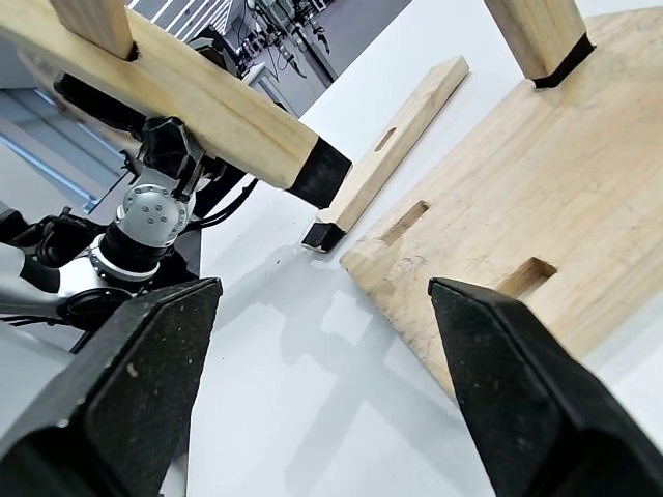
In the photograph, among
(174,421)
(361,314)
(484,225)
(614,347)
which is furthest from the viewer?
(361,314)

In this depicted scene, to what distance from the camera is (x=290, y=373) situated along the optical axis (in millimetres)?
219

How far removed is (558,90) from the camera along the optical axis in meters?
0.173

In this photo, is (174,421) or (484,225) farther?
(484,225)

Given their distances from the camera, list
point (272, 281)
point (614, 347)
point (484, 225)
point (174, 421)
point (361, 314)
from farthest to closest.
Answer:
point (272, 281)
point (361, 314)
point (484, 225)
point (614, 347)
point (174, 421)

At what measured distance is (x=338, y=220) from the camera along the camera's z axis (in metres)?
0.276

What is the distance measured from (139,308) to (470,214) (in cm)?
15.3

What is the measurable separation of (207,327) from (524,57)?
219mm

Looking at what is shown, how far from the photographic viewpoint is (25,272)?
29.0 centimetres

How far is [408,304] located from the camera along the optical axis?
0.516ft

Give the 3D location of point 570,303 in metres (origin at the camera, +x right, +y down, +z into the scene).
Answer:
(0.081, 0.012, 0.105)

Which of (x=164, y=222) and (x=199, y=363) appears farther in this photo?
(x=164, y=222)

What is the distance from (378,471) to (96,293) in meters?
0.303

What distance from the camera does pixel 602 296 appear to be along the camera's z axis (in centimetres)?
10.2

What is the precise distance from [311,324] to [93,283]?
8.92 inches

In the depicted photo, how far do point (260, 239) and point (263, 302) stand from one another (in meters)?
0.120

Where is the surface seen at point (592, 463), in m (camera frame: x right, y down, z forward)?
(0.046, 0.033, 0.053)

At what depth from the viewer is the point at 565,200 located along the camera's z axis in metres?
0.128

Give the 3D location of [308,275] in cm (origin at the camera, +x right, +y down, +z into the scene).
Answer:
(-1.7, 0.7, 28.2)

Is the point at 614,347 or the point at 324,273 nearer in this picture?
the point at 614,347

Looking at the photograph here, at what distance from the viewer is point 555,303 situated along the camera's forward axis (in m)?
0.108

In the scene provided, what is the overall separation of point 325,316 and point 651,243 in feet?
0.571

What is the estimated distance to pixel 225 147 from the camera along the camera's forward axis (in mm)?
179
